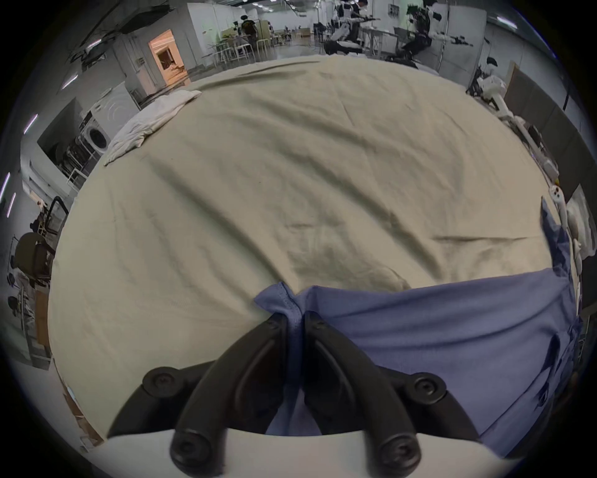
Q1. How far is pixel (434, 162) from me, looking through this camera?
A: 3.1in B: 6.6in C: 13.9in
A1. B

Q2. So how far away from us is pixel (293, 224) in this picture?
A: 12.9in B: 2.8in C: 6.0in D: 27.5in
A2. C

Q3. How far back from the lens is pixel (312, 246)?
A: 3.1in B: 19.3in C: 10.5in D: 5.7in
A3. D

